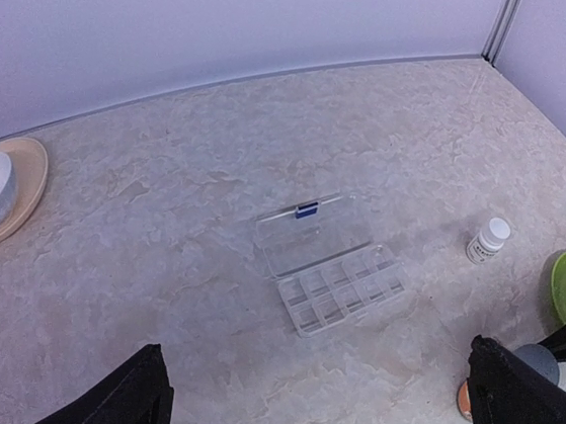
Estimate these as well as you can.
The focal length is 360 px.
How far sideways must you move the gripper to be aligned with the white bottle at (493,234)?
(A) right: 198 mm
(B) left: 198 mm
A
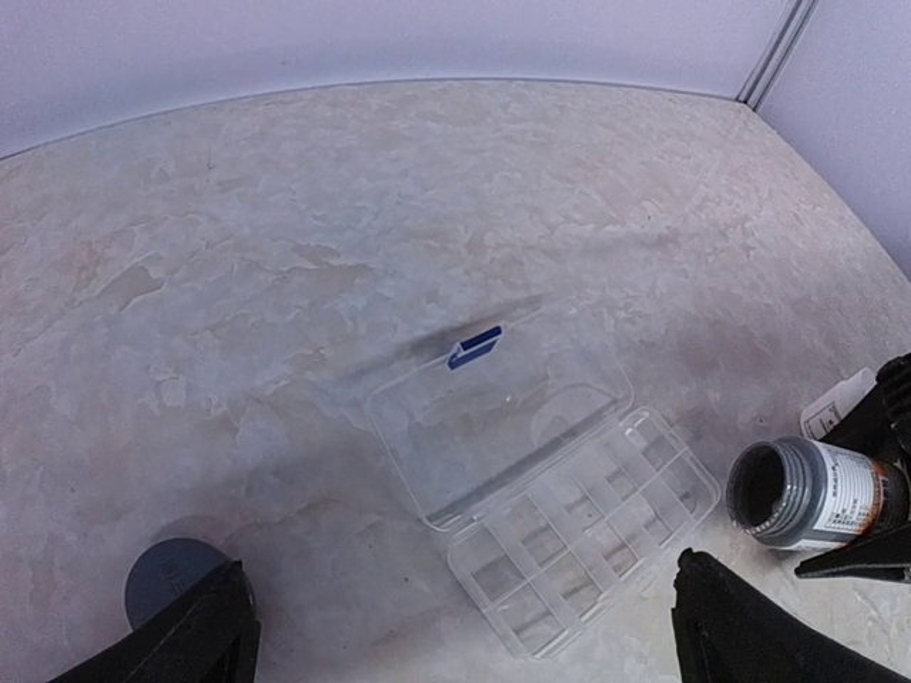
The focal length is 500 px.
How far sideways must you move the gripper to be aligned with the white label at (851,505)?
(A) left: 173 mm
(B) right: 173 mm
B
